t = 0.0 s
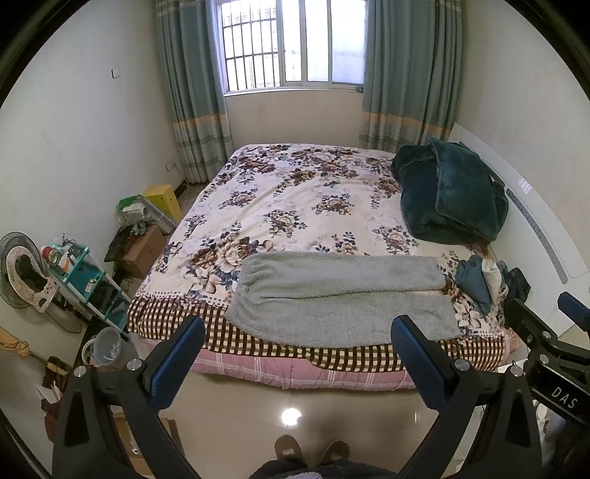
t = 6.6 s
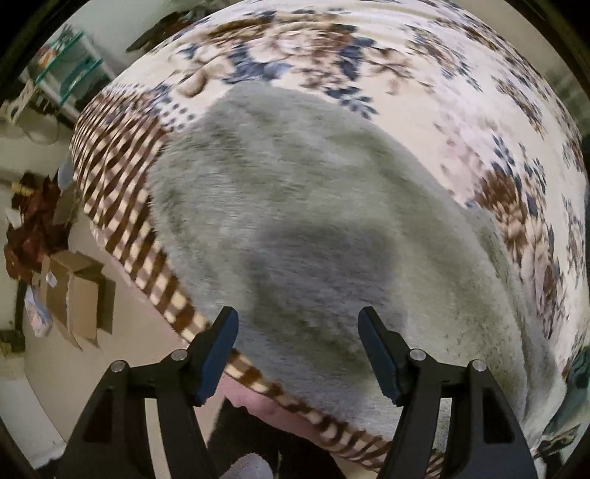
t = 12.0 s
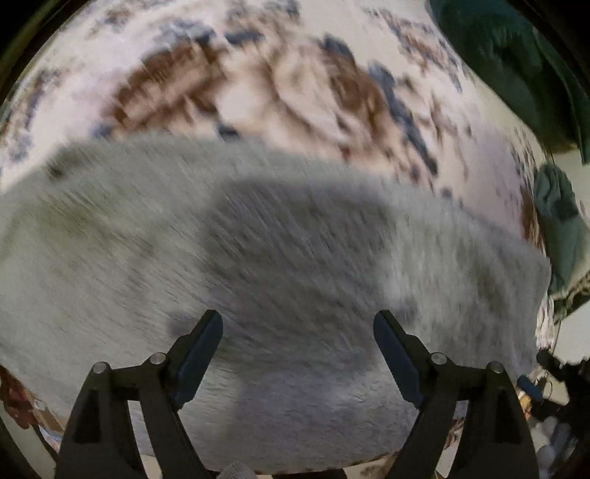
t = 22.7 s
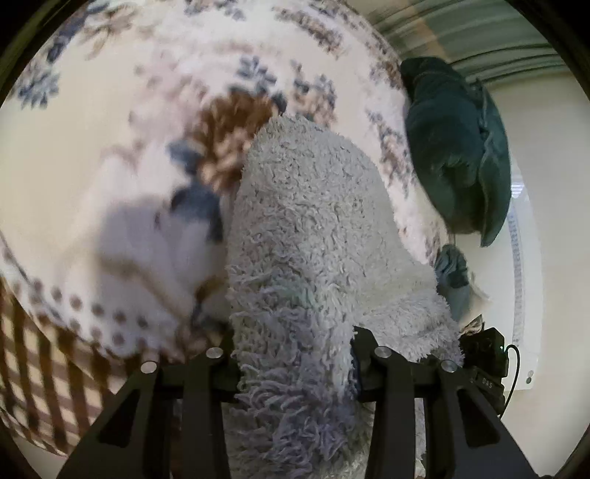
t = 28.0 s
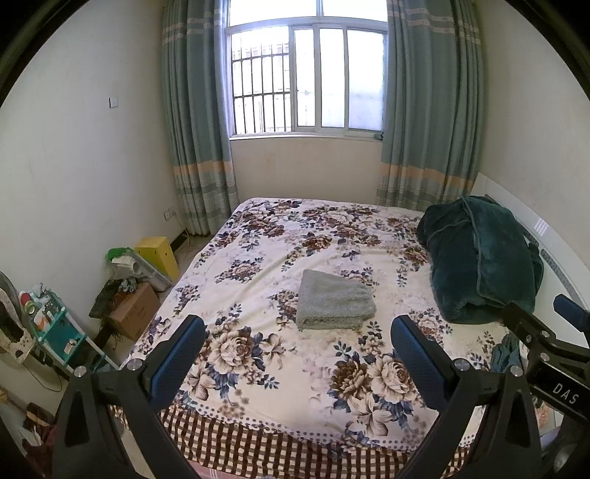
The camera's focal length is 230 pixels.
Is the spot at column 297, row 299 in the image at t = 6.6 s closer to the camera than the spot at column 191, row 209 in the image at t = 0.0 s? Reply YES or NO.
YES
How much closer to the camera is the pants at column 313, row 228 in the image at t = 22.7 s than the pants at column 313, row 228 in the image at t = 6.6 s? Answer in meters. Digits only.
0.07
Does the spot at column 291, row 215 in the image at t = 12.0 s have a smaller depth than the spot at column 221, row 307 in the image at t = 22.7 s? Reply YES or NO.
YES
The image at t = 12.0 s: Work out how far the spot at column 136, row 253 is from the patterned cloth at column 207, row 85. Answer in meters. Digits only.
0.16
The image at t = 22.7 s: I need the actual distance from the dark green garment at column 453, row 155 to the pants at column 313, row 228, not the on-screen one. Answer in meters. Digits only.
0.59
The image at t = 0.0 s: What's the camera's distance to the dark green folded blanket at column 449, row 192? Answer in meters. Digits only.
0.89
